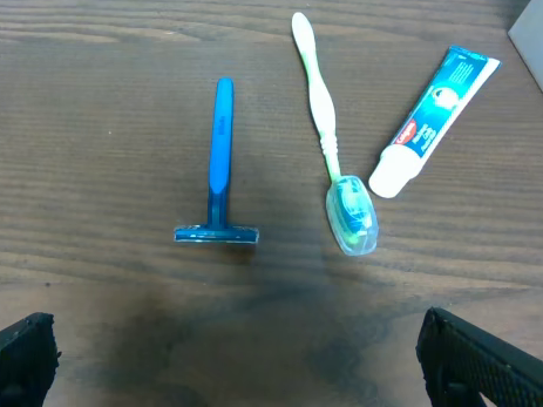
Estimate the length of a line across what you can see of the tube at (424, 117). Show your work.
True size ≈ 2.2 cm
Endpoints: (413, 109), (445, 133)
Apparent size = sqrt((445 - 413)^2 + (133 - 109)^2) = 40 px
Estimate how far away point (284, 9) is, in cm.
29.4
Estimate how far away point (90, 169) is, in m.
0.223
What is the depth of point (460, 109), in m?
0.223
